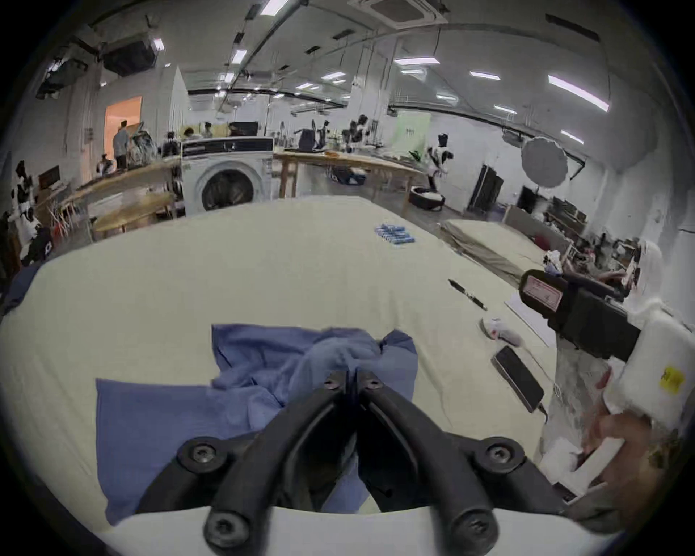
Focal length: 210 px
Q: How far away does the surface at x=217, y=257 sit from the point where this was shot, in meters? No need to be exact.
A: 0.49 m
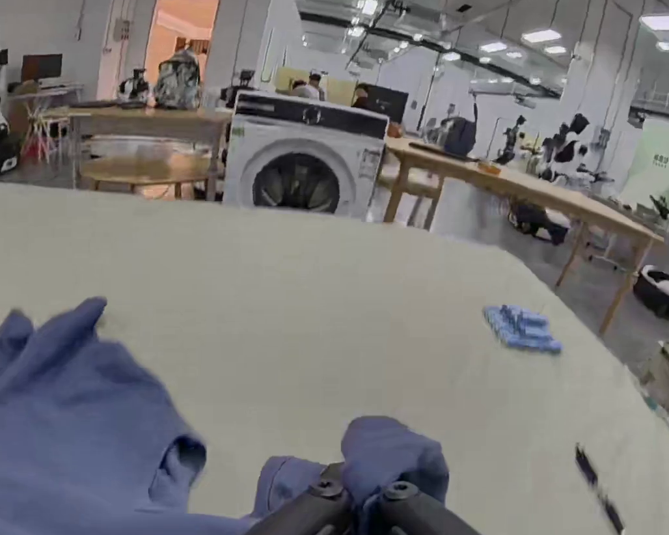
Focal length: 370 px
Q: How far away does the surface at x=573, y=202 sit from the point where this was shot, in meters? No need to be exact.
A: 1.51 m
